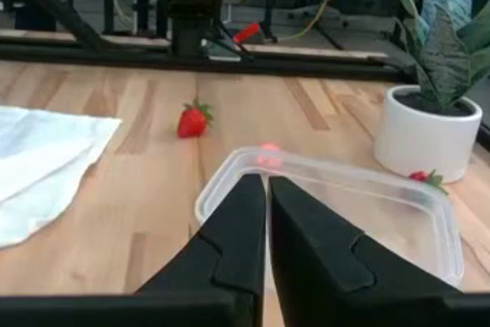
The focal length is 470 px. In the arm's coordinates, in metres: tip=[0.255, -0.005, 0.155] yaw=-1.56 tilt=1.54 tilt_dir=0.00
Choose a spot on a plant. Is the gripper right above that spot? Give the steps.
Plant: at (459, 46)
Going straight down, the gripper lands: below the image
Gap right in the image ≈ 0.203 m
Gap up in the image ≈ 0.328 m
Image right, in the arm's axes = (cos(yaw), sin(yaw)) = (cos(-1.56), sin(-1.56)) = (0.011, -1.000)
Image up, in the arm's axes = (-sin(yaw), cos(yaw)) = (1.000, 0.011)
Move = gap right × image right + gap up × image up = 0.203 × (0.011, -1.000) + 0.328 × (1.000, 0.011) = (0.330, -0.199) m
New position = tip + move = (0.255, -0.005) + (0.330, -0.199) = (0.585, -0.204) m
Length of the move = √(0.330² + (-0.199)²) = 0.385 m
Lined up (within 0.02 m)? 0.385 ≥ 0.02, so no
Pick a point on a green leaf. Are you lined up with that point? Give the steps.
Green leaf: at (487, 25)
Going straight down, the gripper lands: below the image
Gap right in the image ≈ 0.229 m
Gap up in the image ≈ 0.337 m
Image right, in the arm's axes = (cos(yaw), sin(yaw)) = (cos(-1.56), sin(-1.56)) = (0.011, -1.000)
Image up, in the arm's axes = (-sin(yaw), cos(yaw)) = (1.000, 0.011)
Move = gap right × image right + gap up × image up = 0.229 × (0.011, -1.000) + 0.337 × (1.000, 0.011) = (0.340, -0.225) m
New position = tip + move = (0.255, -0.005) + (0.340, -0.225) = (0.595, -0.230) m
Length of the move = √(0.340² + (-0.225)²) = 0.408 m
Lined up (within 0.02 m)? 0.408 ≥ 0.02, so no
